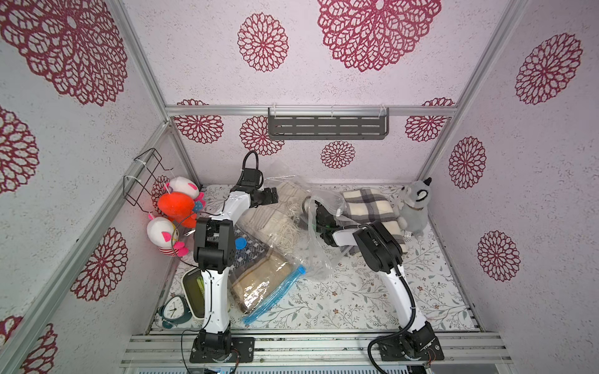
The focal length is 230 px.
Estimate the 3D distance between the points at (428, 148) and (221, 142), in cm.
98.2
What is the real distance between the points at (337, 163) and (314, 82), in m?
0.428
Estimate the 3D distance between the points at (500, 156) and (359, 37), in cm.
61.3
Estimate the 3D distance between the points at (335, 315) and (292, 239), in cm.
34.1
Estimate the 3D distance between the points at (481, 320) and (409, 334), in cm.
41.5
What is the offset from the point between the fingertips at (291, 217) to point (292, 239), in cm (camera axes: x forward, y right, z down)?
-7.0, 0.6, 8.9
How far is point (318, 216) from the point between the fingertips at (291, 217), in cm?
19.3
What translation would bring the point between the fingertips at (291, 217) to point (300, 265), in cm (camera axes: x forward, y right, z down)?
-16.5, 4.2, 17.9
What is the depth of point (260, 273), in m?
0.862
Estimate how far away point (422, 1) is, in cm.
70.2
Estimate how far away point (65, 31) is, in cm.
55.9
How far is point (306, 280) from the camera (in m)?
0.907
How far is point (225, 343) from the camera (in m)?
0.666
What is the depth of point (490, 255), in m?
0.826
